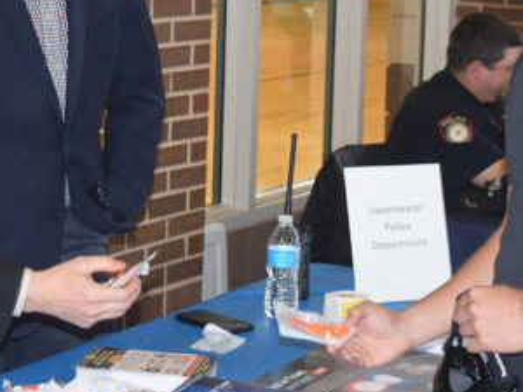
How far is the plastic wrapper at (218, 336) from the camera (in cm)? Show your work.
Opposite edges: (204, 327), (241, 345)
Real size across the view ≈ 9.1 cm
Size in the image = √((241 − 204)² + (345 − 327)²) = 41 px
Focal length ≈ 1060 px
Depth = focal length × real size ÷ size in the image = 1060 × 9.1 ÷ 41 = 235.3 cm
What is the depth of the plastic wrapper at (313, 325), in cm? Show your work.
Opposite edges: (274, 309), (351, 332)
Real size across the view ≈ 17.3 cm
Size in the image = √((351 − 274)² + (332 − 309)²) = 80 px
Depth = focal length × real size ÷ size in the image = 1060 × 17.3 ÷ 80 = 229.2 cm
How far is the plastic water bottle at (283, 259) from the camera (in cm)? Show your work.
Opposite edges: (291, 215), (268, 317)
Real size across the view ≈ 26.0 cm
Size in the image = √((291 − 268)² + (317 − 215)²) = 105 px
Depth = focal length × real size ÷ size in the image = 1060 × 26.0 ÷ 105 = 262.5 cm
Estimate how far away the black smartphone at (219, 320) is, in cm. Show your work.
Opposite edges: (178, 313), (251, 331)
Real size across the view ≈ 17.2 cm
Size in the image = √((251 − 178)² + (331 − 313)²) = 75 px
Depth = focal length × real size ÷ size in the image = 1060 × 17.2 ÷ 75 = 243.1 cm
